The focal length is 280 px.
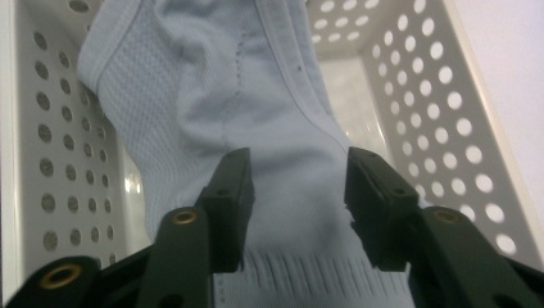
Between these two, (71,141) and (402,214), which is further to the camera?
(71,141)

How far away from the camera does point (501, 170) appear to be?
12.9cm

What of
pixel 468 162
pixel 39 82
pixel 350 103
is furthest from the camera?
pixel 350 103

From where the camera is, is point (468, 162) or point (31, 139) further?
point (468, 162)

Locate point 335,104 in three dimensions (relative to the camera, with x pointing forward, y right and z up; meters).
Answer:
(0.215, 0.049, 0.038)

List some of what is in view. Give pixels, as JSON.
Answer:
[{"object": "garment", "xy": [257, 96]}]

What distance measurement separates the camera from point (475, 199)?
5.69 inches

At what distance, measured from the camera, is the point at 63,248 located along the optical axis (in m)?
0.11

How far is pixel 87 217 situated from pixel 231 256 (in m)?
0.10

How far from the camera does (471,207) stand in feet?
0.48

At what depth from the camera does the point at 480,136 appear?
5.36 inches

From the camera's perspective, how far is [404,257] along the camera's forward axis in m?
0.08

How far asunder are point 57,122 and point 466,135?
200mm

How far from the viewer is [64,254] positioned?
0.375 ft

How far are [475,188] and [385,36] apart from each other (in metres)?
0.11

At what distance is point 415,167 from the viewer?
0.18 metres

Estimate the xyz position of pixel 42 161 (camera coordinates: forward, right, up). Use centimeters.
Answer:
(11.2, -9.3, -0.3)
